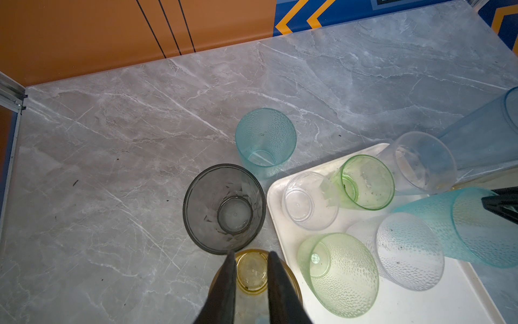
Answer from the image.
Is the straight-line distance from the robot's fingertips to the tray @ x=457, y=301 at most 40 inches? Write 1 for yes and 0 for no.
1
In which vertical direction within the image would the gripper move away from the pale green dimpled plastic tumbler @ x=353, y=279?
up
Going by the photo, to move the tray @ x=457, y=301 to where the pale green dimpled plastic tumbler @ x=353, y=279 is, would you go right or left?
left
